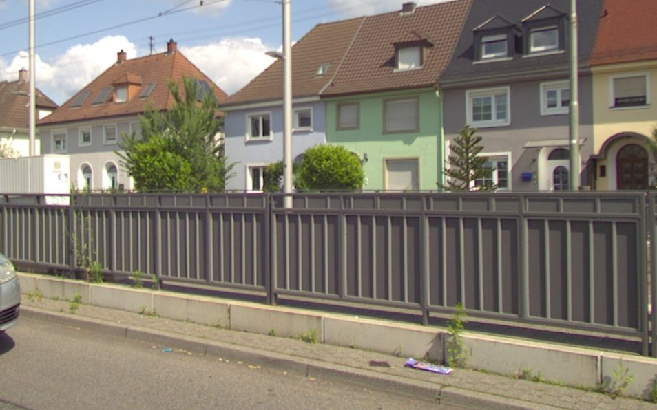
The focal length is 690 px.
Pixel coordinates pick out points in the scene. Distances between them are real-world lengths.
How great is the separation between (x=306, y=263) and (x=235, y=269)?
77cm

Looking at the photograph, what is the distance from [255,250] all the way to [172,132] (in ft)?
98.3

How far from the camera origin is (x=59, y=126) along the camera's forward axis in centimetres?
4621

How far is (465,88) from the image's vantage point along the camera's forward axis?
32480mm

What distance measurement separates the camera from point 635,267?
4.59 m

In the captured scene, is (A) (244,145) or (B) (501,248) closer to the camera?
(B) (501,248)

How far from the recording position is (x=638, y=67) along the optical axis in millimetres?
29101

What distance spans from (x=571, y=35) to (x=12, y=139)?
41992 millimetres

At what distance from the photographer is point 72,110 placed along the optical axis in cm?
4781

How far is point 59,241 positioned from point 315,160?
75.3 ft

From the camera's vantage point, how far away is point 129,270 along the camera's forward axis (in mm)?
7023

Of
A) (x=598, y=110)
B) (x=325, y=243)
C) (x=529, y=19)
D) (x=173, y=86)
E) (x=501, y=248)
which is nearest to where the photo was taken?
(x=501, y=248)

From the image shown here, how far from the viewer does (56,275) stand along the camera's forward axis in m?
7.75

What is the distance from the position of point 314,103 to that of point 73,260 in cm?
2912

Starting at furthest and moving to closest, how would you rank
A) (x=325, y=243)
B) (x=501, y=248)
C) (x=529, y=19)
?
(x=529, y=19), (x=325, y=243), (x=501, y=248)

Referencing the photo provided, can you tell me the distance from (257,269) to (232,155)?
33426 millimetres

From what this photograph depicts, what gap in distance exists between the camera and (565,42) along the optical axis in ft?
104

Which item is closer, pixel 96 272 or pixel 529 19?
pixel 96 272

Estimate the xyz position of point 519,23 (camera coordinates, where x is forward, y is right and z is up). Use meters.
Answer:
(32.26, 8.33, 7.94)

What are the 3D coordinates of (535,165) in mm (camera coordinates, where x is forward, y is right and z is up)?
(31226, 8609, 1666)

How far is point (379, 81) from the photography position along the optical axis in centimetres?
3504

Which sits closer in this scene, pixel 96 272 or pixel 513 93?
pixel 96 272

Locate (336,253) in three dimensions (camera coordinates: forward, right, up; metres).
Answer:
(5.66, 0.05, -0.38)
